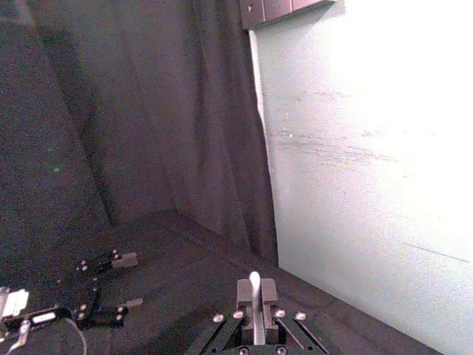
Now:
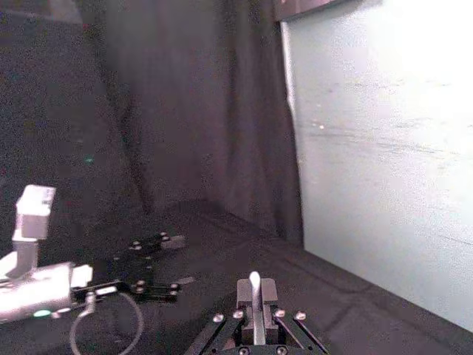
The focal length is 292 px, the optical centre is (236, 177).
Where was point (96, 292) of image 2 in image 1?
[32, 320]
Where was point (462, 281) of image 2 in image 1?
[428, 289]
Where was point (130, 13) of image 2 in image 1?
[90, 18]
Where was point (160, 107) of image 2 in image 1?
[124, 115]
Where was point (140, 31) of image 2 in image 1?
[101, 36]
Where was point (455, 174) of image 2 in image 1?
[419, 182]
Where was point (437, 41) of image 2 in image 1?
[396, 51]
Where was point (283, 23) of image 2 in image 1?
[250, 31]
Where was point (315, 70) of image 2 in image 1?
[283, 79]
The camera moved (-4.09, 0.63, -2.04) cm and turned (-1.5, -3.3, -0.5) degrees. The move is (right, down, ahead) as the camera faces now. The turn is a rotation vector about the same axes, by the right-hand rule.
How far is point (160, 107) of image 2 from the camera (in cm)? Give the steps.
Match in image 1: (124, 115)
Lens distortion: small
With the camera's turn undone = (124, 115) rotated by (1.5, 3.3, 0.5) degrees = (143, 107)
Disparity in x = 143 - 160 = -17 px
Pixels from centre = 143 - 236 = -93 px
Depth = (focal length × move right - pixels from centre × move ahead) / disparity = (292 × (-4.09) - (-93) × (-2.04)) / (-17) = (-1194.28 - 189.72) / (-17) = -1384 / (-17) = 81.4 cm
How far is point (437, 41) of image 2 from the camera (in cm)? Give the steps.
Match in image 1: (396, 51)
Lens distortion: small
With the camera's turn undone = (396, 51) rotated by (1.5, 3.3, 0.5) degrees = (422, 39)
Disparity in x = 422 - 437 = -15 px
Pixels from centre = 422 - 236 = 186 px
Depth = (focal length × move right - pixels from centre × move ahead) / disparity = (292 × (-4.09) - 186 × (-2.04)) / (-15) = (-1194.28 - (-379.44)) / (-15) = -814.84 / (-15) = 54.3 cm
